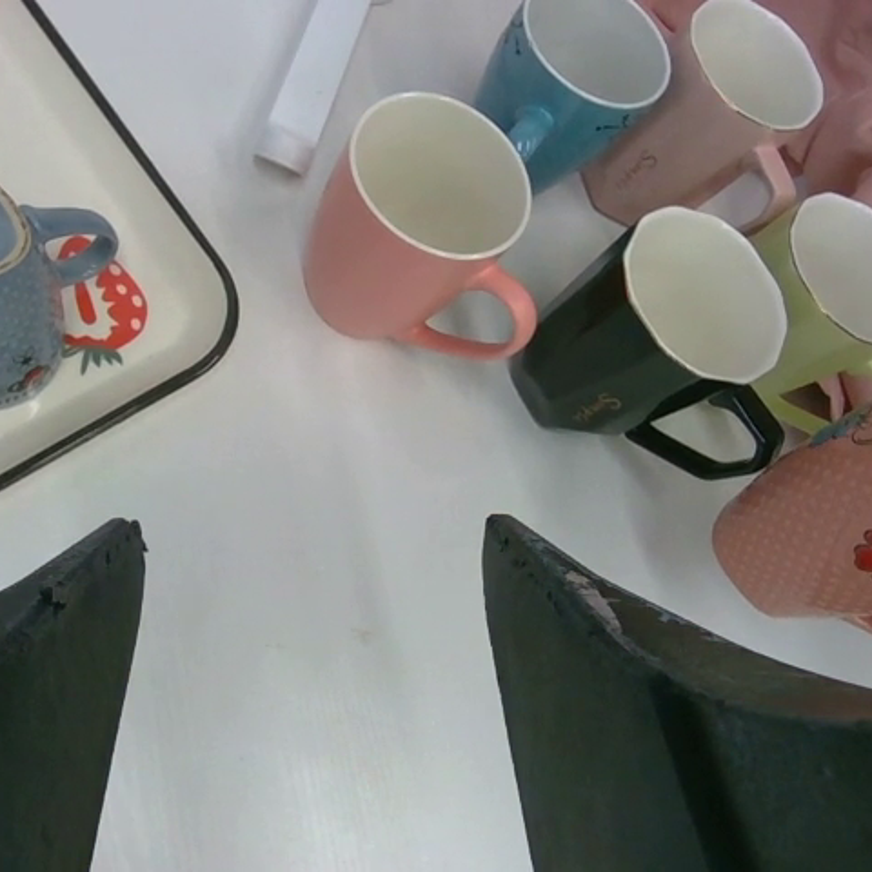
**Question:** As a shutter curtain closes across the frame starting from the right, which is hidden last, the glossy ceramic pink mug at x=424, y=204 or the blue mug at x=578, y=68?
**Answer:** the glossy ceramic pink mug

**Question:** Suppose this picture is shown in a mirrored, selfie-style preview. Does the blue mug at x=578, y=68 appear on the left or right side of the glossy ceramic pink mug at x=424, y=204?
**Answer:** left

